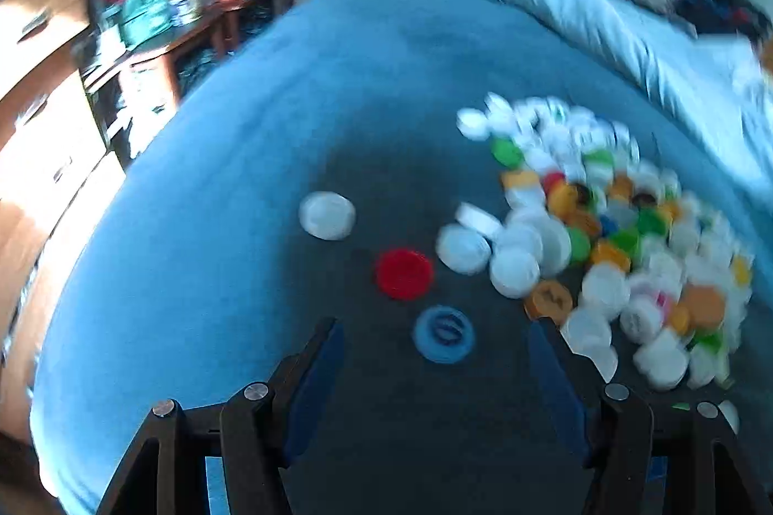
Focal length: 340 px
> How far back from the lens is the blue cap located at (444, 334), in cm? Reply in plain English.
The range from the camera to the blue cap located at (444, 334) is 17.6 centimetres.
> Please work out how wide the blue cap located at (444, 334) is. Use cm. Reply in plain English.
The blue cap located at (444, 334) is roughly 3.4 centimetres across.
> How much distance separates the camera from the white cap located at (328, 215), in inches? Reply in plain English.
The estimated depth of the white cap located at (328, 215) from the camera is 8.4 inches.
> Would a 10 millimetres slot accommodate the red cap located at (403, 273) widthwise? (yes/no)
No.
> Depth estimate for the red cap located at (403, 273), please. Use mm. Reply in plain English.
The red cap located at (403, 273) sits 194 millimetres from the camera.
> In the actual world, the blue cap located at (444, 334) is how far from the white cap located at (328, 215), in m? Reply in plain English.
From the blue cap located at (444, 334) to the white cap located at (328, 215) it is 0.106 metres.
